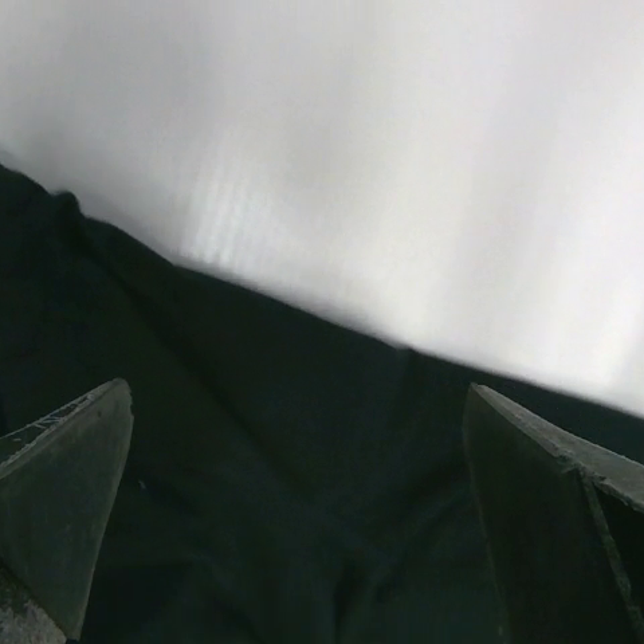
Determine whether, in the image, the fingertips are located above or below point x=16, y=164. below
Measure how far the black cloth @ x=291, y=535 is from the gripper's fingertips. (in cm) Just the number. 17.1
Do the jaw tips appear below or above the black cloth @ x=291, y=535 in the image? above
